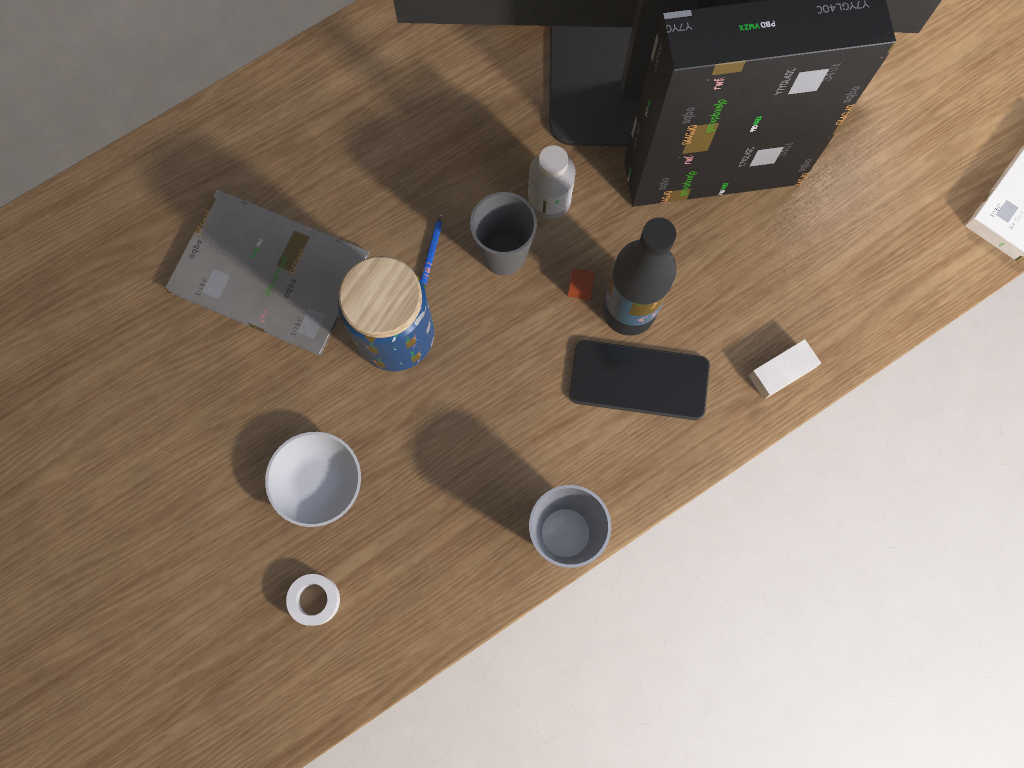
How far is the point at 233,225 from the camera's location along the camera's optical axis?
115.1 cm

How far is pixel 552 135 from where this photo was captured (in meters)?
1.186

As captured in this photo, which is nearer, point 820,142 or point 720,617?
point 820,142

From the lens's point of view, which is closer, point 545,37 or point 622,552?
point 545,37

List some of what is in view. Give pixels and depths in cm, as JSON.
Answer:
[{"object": "bowl", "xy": [313, 479], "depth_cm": 109.5}, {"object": "cup", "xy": [503, 231], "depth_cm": 114.6}]

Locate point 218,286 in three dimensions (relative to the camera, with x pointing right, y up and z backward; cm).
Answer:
(-32.2, 10.7, -113.5)

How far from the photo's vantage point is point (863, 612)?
178.4 cm

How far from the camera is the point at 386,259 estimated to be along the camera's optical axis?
1.003 m

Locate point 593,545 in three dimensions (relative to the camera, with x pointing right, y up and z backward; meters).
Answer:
(0.082, -0.163, -1.043)

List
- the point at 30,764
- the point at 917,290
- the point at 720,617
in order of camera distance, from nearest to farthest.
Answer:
the point at 30,764, the point at 917,290, the point at 720,617

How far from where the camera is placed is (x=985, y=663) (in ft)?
5.794

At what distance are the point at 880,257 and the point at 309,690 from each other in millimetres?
773

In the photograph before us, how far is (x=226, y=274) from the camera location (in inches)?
44.81

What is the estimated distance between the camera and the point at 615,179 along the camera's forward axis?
1176mm

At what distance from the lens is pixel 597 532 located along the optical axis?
1046 mm

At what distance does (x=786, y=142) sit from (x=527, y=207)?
272 mm

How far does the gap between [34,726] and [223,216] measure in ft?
1.856

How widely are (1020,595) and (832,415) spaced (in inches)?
17.29
